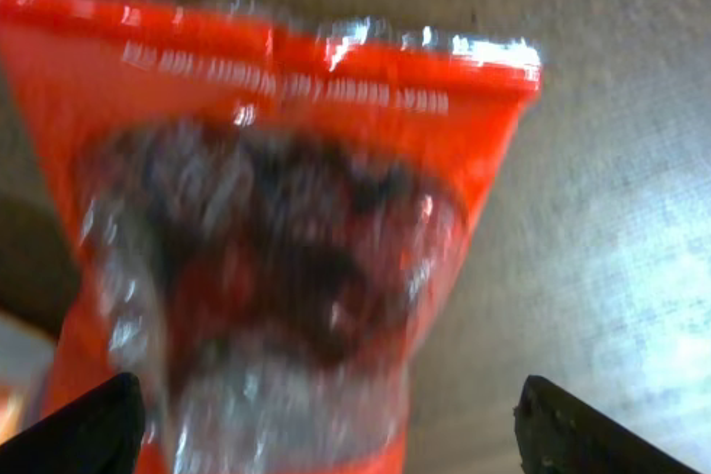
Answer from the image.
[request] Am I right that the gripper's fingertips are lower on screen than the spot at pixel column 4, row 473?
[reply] no
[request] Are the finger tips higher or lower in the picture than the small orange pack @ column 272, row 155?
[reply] lower
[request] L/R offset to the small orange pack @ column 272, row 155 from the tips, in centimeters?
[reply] left by 1.1
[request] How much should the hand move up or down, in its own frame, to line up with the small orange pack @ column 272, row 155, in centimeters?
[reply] up by 4.5
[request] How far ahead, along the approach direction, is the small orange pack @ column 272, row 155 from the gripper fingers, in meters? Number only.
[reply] 0.021
